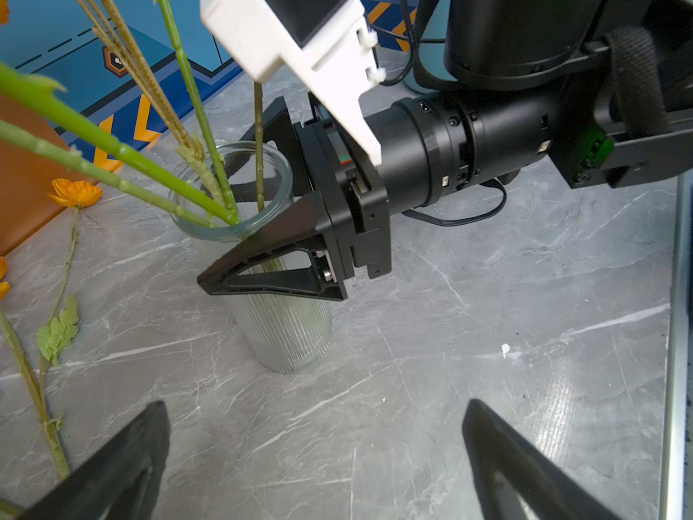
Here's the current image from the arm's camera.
Prompt: Is the vase at x=284, y=336 positioned less than 30 cm from the arm's fingertips? Format: JSON
Response: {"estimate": true}

